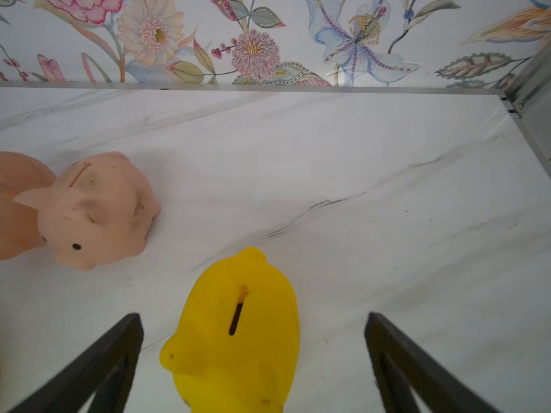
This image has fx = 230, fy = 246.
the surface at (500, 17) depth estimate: 0.376 m
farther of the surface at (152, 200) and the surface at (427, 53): the surface at (427, 53)
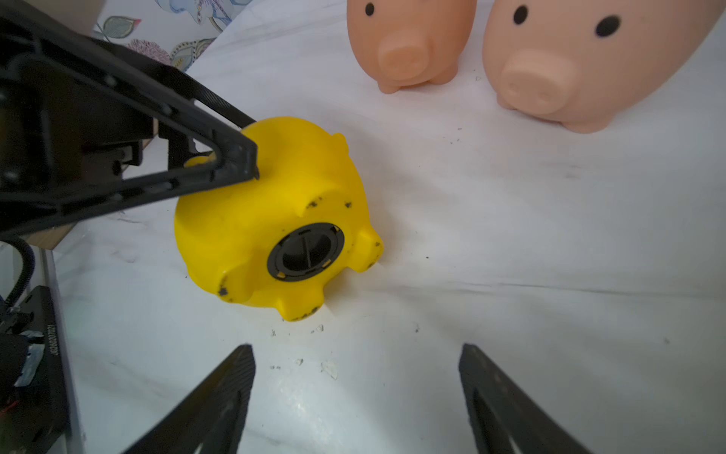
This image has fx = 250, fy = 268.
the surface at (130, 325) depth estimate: 0.243 m
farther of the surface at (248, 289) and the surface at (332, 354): the surface at (332, 354)
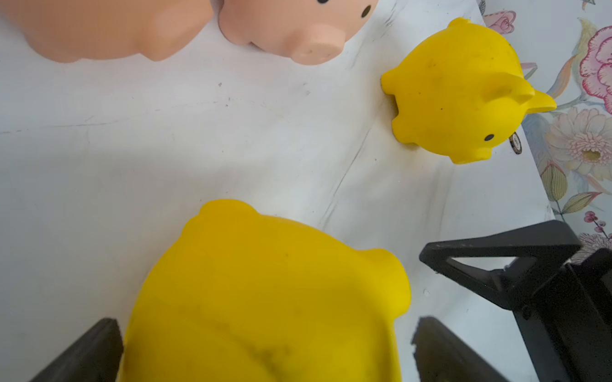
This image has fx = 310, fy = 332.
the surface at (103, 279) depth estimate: 0.134 m
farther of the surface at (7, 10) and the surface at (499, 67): the surface at (499, 67)
